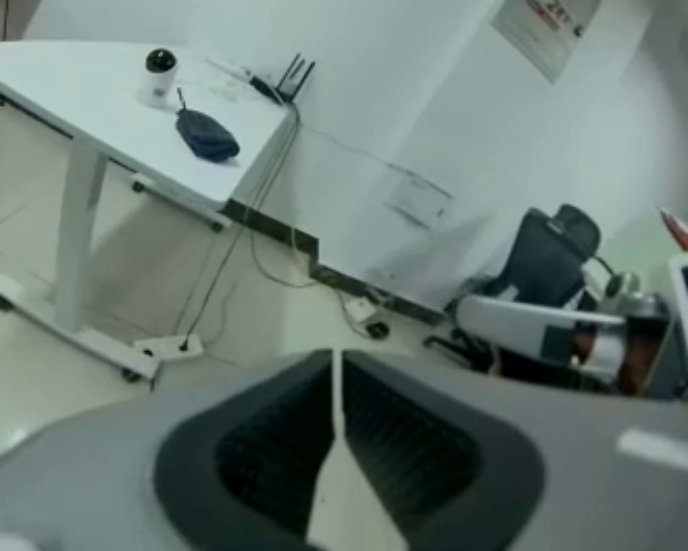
- Not the pixel distance, the real one: how far is the point at (591, 274) from the point at (453, 172) (centimeters)? No need to be exact. Leave out the unit.
= 85
- Not the pixel distance, the real one: how far is the point at (205, 32) from the point at (607, 251) (centimeters)? No need to be exact. Leave out the unit.
= 176
- Not the pixel distance, the real one: how far is the point at (295, 339) from the point at (217, 130) (centimeters)? No need to be exact. Leave out the unit.
= 101
- Quick sanity check: the point at (607, 251) more than 50 cm out from the camera?
= Yes.
- what is distance of the point at (217, 130) to the camera
Measure in centimeters. No need to be exact. Leave out the unit.
= 48
